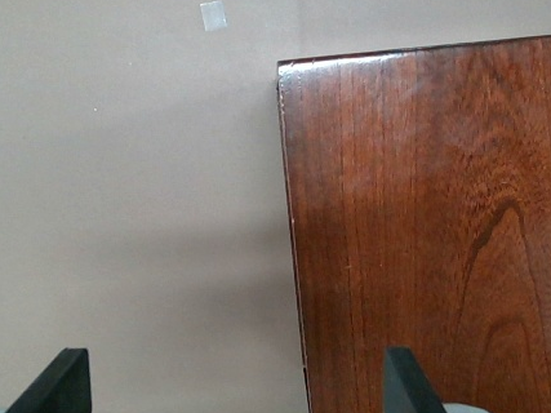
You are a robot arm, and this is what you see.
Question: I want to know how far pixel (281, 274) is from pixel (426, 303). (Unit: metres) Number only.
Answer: 0.235

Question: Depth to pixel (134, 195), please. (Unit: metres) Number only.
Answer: 0.566

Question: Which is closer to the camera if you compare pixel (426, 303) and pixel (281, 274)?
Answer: pixel (426, 303)

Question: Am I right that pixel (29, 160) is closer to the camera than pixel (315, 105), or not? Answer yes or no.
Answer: No

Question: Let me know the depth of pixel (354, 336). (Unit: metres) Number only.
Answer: 0.378

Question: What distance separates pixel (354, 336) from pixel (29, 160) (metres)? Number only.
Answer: 0.408

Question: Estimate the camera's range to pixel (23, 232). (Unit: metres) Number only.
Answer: 0.571

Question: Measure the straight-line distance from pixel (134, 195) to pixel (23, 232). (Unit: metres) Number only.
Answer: 0.136

